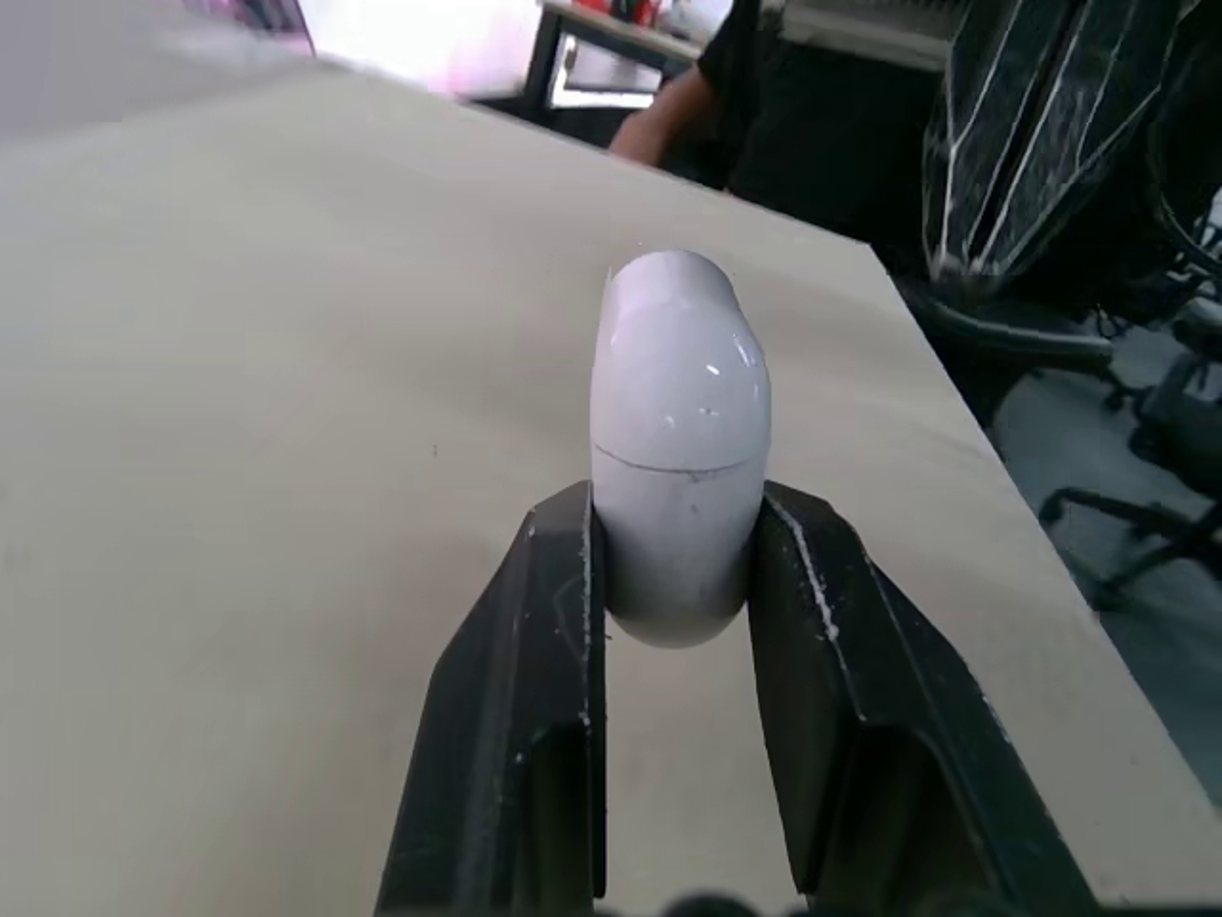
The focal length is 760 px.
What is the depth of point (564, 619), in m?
0.066
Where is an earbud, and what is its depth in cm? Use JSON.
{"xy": [680, 392], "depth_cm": 7.5}
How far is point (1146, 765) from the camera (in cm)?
16.9
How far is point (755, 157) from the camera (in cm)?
85.9
